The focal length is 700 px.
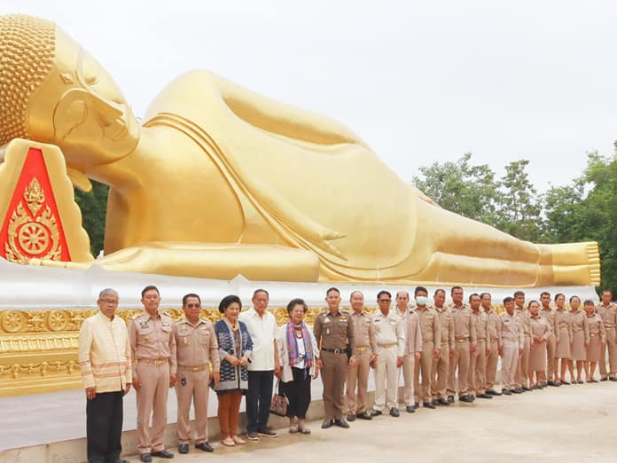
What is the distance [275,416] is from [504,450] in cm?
186

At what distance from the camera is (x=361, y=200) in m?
11.1

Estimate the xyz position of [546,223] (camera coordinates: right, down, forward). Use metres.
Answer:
(11.20, -0.35, 33.28)

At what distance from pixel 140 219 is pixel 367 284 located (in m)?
3.65

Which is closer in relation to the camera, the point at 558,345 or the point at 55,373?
the point at 55,373

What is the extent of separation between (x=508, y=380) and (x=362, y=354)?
2.69 m

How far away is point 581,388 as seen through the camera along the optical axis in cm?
865

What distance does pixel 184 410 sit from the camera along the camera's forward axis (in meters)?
4.77

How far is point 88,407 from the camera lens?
4210 millimetres

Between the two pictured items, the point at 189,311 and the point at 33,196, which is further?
the point at 33,196

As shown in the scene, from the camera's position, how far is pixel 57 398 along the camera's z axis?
6.32 meters

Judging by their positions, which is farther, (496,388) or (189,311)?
(496,388)

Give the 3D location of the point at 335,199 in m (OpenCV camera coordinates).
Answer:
(0.41, -0.49, 10.78)

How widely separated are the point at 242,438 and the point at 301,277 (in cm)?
466

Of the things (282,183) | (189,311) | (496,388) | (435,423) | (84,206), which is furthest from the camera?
(84,206)

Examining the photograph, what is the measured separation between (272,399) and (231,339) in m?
0.74

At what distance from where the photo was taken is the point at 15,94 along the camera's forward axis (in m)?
7.70

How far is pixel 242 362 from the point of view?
5.08 metres

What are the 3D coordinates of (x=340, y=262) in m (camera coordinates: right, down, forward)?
(0.49, 0.48, 10.69)

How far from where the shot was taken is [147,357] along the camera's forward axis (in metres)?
4.66

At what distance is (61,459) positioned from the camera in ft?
13.7

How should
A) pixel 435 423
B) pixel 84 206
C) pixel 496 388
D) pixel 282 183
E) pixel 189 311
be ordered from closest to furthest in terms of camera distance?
pixel 189 311 → pixel 435 423 → pixel 496 388 → pixel 282 183 → pixel 84 206

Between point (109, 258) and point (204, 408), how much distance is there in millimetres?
3784
